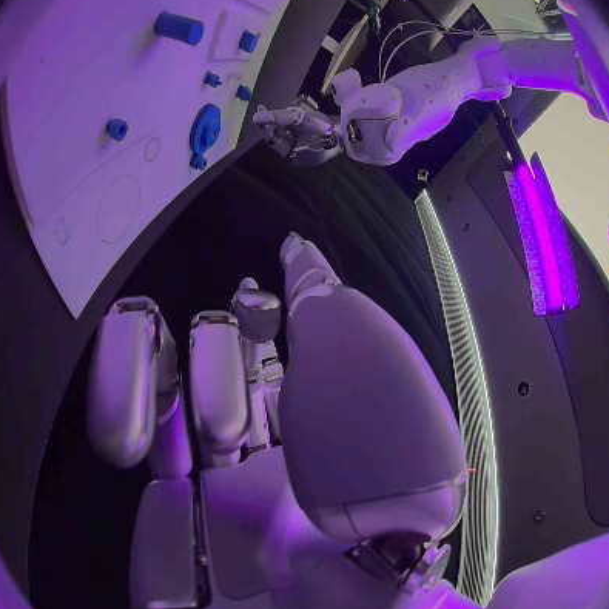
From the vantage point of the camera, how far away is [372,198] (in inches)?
63.26

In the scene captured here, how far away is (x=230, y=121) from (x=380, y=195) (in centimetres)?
182.2

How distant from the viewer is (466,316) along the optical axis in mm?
1397

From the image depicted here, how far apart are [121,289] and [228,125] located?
11.29 inches

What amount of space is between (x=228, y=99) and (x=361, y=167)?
1.90 m

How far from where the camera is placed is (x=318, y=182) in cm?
114.2

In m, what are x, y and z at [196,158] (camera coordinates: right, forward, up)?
(-0.160, 0.261, 0.178)

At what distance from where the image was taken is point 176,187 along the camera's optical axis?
0.27 meters

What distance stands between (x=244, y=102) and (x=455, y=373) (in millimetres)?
1706

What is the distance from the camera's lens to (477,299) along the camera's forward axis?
138.8 centimetres

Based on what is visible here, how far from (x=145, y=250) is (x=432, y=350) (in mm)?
1383

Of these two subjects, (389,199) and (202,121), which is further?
(389,199)

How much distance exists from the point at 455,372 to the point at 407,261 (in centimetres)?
76.7

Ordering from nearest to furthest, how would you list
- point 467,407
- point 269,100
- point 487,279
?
point 269,100 → point 467,407 → point 487,279

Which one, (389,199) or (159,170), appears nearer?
(159,170)

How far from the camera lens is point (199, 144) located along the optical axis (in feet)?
0.80

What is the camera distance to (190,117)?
0.21 metres

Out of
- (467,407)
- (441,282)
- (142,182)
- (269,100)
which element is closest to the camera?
(142,182)

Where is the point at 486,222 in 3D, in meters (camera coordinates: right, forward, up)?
(1.778, 1.536, 0.677)

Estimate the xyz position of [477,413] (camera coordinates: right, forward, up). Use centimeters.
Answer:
(110.9, 98.2, -54.2)

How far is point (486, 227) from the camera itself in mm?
1525

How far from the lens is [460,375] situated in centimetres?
122.2

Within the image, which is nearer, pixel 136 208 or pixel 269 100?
pixel 136 208
